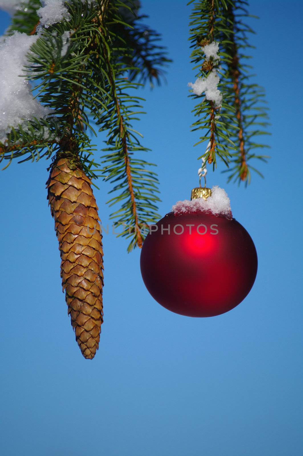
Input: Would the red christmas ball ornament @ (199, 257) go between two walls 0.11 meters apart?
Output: Yes.
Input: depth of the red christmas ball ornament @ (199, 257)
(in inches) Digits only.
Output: 14.1
